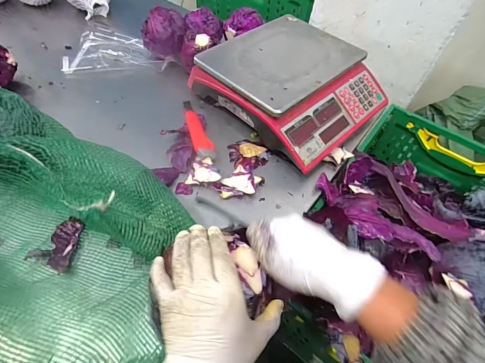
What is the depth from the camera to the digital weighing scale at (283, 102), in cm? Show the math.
Edges: (208, 49), (339, 147)
Real size across the line of sight: about 34.4 cm
Size in pixels = sqrt((339 - 208)^2 + (147 - 49)^2) = 164 px
Focal length: about 290 px
Depth = focal length * real size / size in pixels = 290 * 34.4 / 164 = 60.8 cm
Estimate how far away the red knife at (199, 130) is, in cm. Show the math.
Edges: (183, 102), (213, 159)
Real size across the line of sight: about 12.6 cm
Size in pixels = sqrt((213 - 183)^2 + (159 - 102)^2) = 64 px
Depth = focal length * real size / size in pixels = 290 * 12.6 / 64 = 57.1 cm
